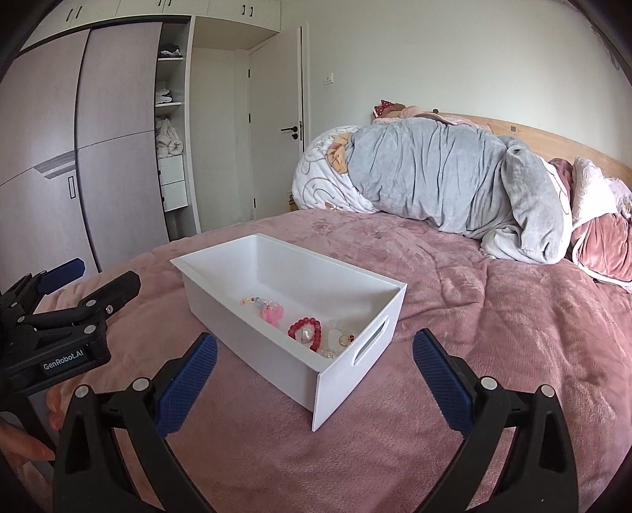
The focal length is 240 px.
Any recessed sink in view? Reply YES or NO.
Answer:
NO
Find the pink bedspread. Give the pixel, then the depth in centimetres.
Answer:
(493, 336), 28.3 centimeters
